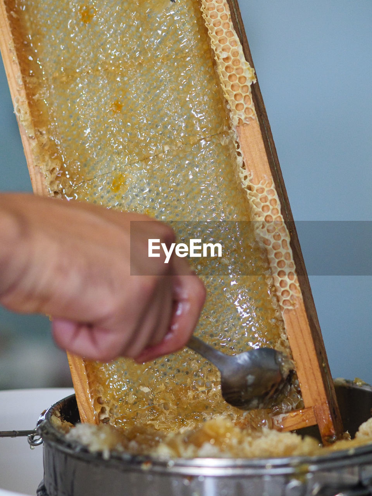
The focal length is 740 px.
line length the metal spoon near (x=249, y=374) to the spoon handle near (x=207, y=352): 40 millimeters.
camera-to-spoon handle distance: 587 millimeters.
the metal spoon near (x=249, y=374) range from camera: 595 millimeters.
